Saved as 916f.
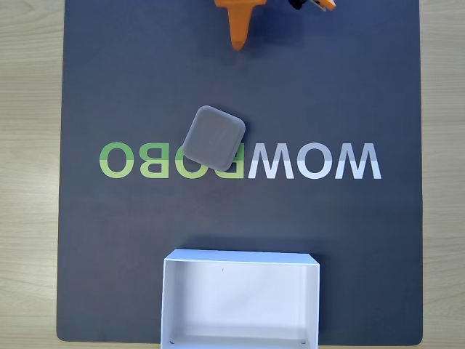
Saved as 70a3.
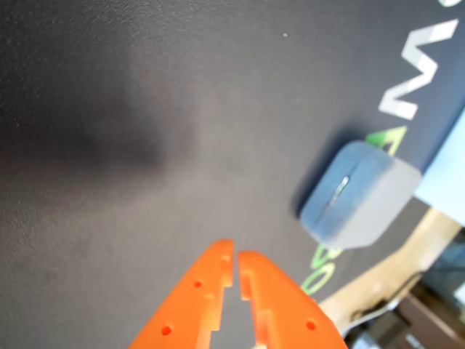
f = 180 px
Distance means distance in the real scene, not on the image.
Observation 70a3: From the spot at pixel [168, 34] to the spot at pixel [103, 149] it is 7.5 centimeters.
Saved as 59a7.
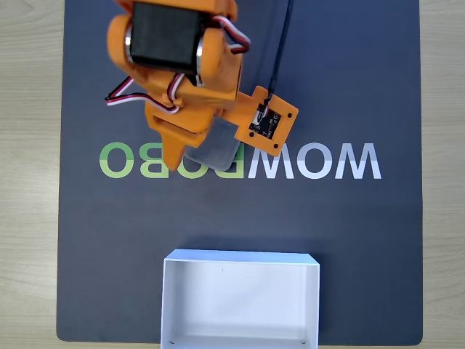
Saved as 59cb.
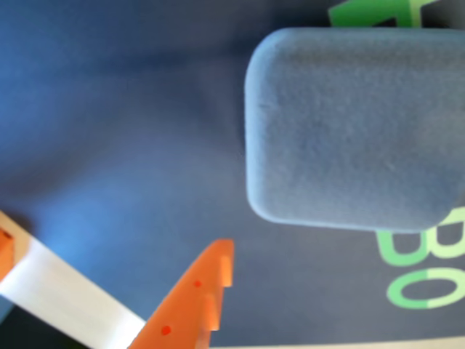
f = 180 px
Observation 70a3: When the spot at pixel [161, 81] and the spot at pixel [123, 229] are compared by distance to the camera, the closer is the spot at pixel [161, 81].
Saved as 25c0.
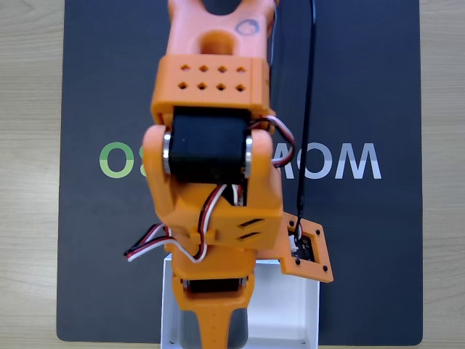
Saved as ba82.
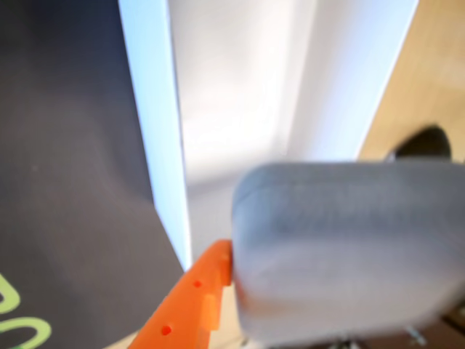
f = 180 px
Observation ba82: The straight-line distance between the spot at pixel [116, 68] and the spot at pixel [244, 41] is 11.8 centimeters.
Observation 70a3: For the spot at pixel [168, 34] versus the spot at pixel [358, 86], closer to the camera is the spot at pixel [168, 34].
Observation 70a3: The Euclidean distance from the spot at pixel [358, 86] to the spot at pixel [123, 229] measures 24.9 centimeters.
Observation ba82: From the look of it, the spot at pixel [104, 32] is 12.9 centimeters from the camera.
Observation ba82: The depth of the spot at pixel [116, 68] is 14.1 centimeters.
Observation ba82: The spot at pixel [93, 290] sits 23.9 centimeters from the camera.
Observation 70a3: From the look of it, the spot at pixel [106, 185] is 11.6 centimeters from the camera.
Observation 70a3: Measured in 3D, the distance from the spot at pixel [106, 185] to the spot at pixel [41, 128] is 4.4 centimeters.
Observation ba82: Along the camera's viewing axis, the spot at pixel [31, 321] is 21.8 centimeters out.
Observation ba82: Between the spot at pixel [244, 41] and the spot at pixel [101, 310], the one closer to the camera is the spot at pixel [244, 41].
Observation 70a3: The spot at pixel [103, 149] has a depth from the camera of 10.7 centimeters.
